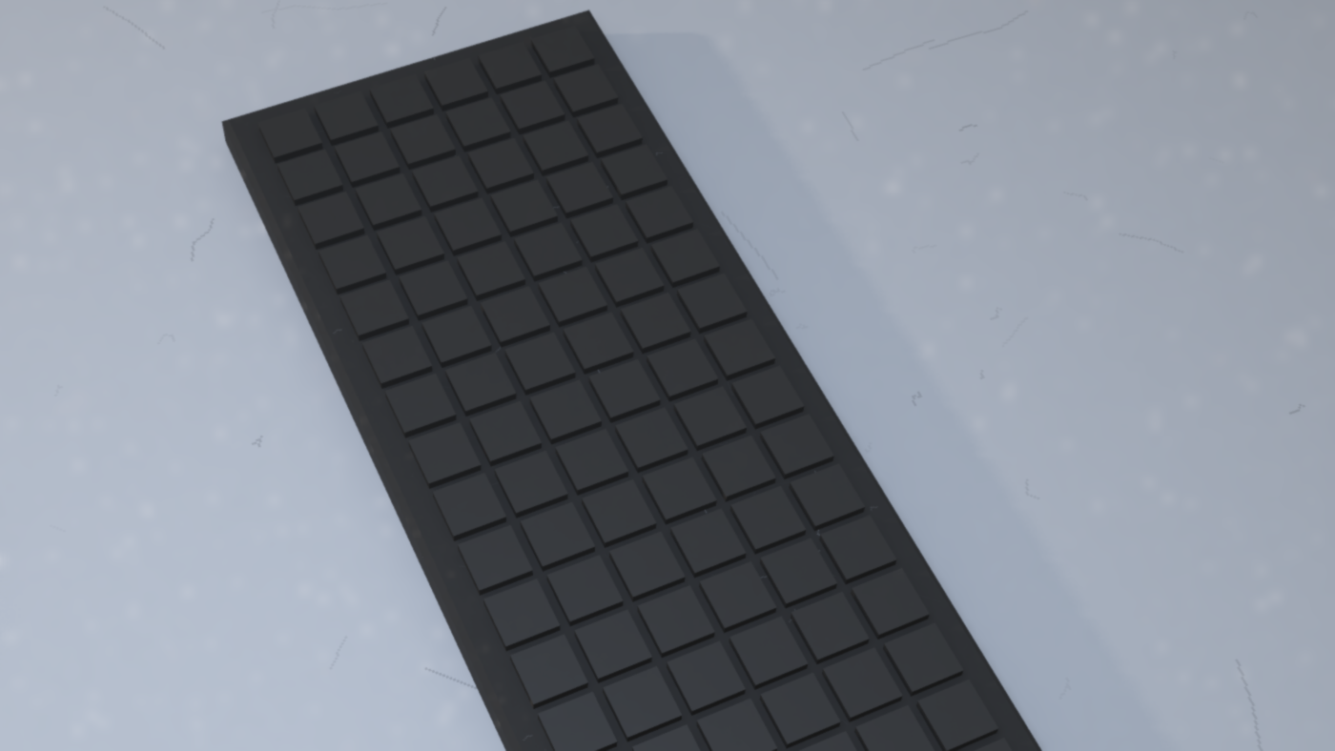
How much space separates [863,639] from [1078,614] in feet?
0.228

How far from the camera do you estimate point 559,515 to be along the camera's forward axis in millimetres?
606

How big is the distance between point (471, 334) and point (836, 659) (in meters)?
0.149

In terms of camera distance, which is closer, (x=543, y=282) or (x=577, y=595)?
(x=577, y=595)

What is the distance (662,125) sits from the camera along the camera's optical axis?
715 mm

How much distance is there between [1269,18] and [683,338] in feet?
0.859

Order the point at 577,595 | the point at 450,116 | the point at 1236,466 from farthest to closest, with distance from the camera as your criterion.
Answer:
the point at 450,116 > the point at 1236,466 > the point at 577,595

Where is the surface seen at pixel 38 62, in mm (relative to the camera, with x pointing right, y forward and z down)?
(-211, 720, -105)

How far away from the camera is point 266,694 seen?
1.933 ft

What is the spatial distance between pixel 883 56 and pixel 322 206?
0.203 meters

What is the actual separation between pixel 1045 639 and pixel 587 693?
13.3 cm

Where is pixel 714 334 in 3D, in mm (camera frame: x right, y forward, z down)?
(14, 645, -13)

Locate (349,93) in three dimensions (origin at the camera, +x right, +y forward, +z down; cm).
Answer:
(-10.4, 69.9, -9.2)

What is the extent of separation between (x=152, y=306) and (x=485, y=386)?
0.114 meters

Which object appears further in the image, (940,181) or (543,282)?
(940,181)

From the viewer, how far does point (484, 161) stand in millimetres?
681

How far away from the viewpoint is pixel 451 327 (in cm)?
64.3

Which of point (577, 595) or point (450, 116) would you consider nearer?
point (577, 595)

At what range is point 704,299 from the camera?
65.3 centimetres

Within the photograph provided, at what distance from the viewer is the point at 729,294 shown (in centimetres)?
65.4

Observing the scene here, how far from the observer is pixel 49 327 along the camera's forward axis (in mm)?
657

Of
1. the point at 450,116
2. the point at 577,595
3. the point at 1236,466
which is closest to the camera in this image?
the point at 577,595

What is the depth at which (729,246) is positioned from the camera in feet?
2.195
